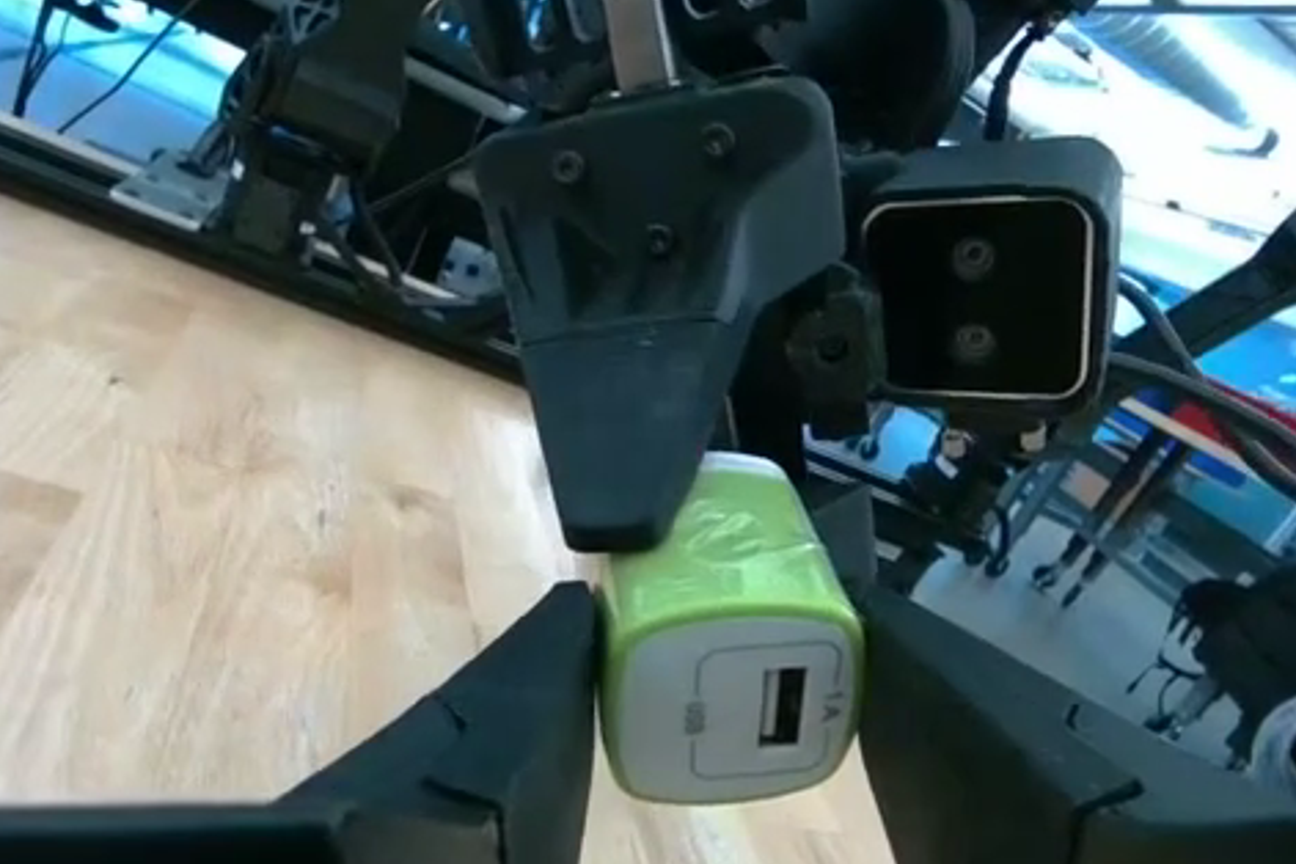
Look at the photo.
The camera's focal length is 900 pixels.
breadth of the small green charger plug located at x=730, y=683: 2.5 cm
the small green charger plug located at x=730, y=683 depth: 9.0 cm
